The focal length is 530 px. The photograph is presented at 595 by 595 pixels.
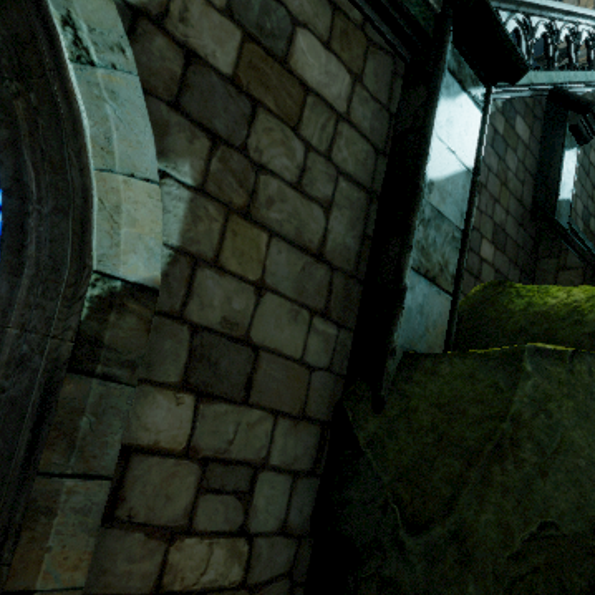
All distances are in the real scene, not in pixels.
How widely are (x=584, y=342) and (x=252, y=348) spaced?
2.35 meters

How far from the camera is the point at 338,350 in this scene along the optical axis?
3517mm

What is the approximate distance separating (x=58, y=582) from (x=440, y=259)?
296 cm

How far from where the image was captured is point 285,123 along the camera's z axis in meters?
3.31

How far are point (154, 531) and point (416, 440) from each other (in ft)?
4.86

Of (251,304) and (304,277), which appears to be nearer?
(251,304)

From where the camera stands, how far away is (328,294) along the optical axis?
347 cm

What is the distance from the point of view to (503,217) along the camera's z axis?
8.10 meters

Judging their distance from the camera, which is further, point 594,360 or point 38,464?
point 594,360

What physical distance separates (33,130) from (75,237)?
0.49m

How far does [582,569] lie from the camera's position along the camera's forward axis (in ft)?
7.38

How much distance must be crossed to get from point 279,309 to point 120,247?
1012mm

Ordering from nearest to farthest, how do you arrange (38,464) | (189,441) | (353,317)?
(38,464) → (189,441) → (353,317)

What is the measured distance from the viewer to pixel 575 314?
383 cm

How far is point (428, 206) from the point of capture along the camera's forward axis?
12.2 ft

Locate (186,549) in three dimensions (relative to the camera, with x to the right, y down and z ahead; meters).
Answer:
(-0.56, 1.30, 2.66)

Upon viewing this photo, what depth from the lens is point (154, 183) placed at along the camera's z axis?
2.63 metres

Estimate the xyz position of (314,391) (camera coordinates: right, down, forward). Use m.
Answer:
(0.12, 0.61, 3.33)

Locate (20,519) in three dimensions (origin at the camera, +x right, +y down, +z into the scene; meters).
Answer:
(-1.07, 0.88, 2.09)

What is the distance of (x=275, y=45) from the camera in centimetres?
331

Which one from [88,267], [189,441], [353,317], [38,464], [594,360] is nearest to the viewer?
[38,464]

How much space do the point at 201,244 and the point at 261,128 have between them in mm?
809

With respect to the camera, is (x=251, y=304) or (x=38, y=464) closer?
(x=38, y=464)
